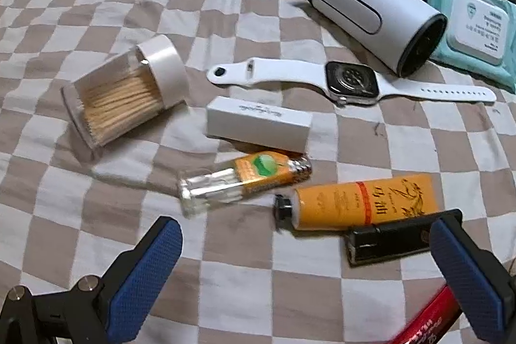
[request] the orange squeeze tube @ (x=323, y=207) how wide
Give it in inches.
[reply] About 1.0 in across.
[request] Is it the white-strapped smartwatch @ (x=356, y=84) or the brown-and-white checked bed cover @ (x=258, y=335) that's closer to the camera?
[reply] The closer one is the brown-and-white checked bed cover.
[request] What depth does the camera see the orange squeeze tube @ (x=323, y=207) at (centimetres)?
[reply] The depth is 16.2 cm.
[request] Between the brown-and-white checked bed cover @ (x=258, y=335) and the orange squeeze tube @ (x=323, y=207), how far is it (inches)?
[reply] That's roughly 3.2 in.
